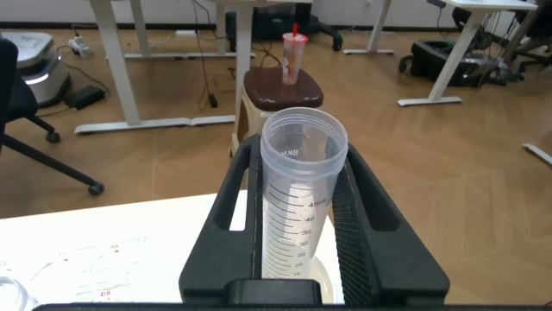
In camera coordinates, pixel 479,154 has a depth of 5 feet.
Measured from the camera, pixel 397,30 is 11 feet away.
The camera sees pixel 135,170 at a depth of 4 feet.
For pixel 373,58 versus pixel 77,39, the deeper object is pixel 373,58.
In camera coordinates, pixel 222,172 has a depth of 4 feet.
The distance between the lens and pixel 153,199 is 4 feet.
